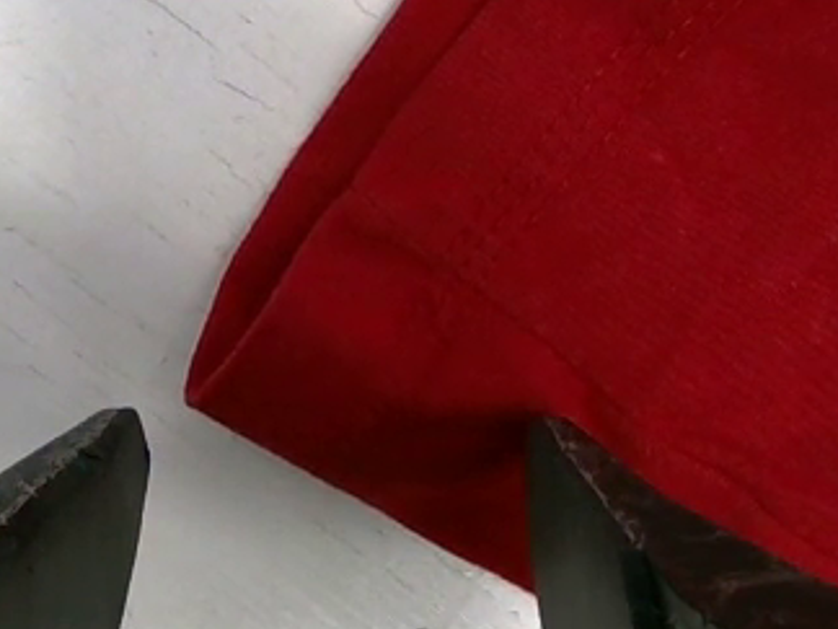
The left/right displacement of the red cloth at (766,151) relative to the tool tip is 0.061 m to the right.
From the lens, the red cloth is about 0.142 m away.
